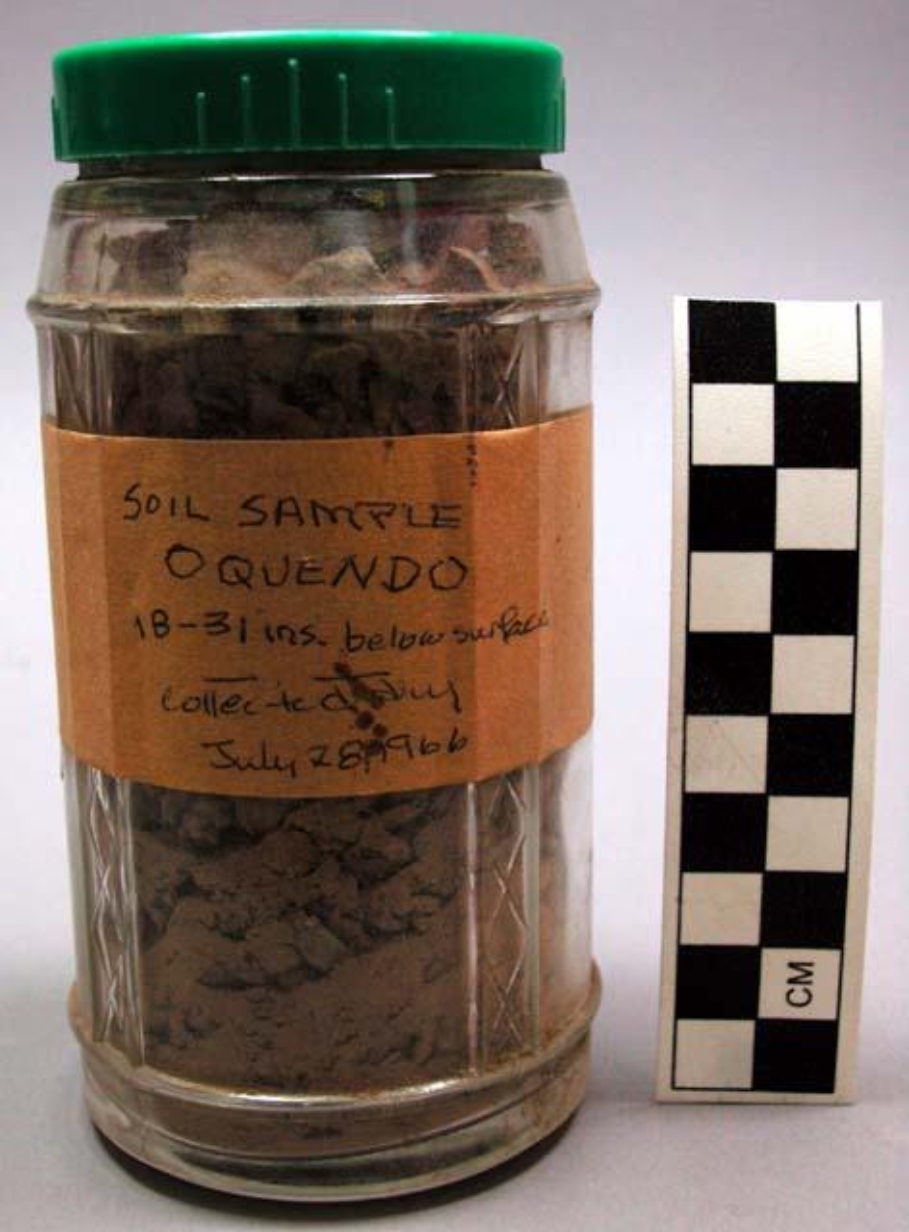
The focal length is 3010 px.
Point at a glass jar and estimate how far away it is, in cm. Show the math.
Position in the image: (311, 341)
Endpoints: (291, 33), (330, 1188)
Apparent span = sqrt((330 - 291)^2 + (1188 - 33)^2) = 1156 px
Physical span: about 14.2 cm
Depth = focal length * physical span / apparent span = 3010 * 14.2 / 1156 = 37.0 cm
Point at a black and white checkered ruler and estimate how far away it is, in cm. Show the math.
Position in the image: (769, 699)
Endpoints: (757, 1098), (780, 307)
Apparent span = sqrt((780 - 757)^2 + (1098 - 307)^2) = 791 px
Physical span: about 10.5 cm
Depth = focal length * physical span / apparent span = 3010 * 10.5 / 791 = 40.0 cm
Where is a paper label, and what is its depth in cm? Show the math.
Position in the image: (322, 605)
Endpoints: (56, 613), (588, 597)
Apparent span = sqrt((588 - 56)^2 + (613 - 597)^2) = 532 px
Physical span: about 6.5 cm
Depth = focal length * physical span / apparent span = 3010 * 6.5 / 532 = 36.8 cm
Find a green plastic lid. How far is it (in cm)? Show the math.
Position in the image: (305, 93)
Endpoints: (54, 97), (563, 89)
Apparent span = sqrt((563 - 54)^2 + (97 - 89)^2) = 509 px
Physical span: about 5.9 cm
Depth = focal length * physical span / apparent span = 3010 * 5.9 / 509 = 34.9 cm
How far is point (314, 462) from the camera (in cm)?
35.7
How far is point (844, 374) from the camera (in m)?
0.392
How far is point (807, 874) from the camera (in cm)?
40.3
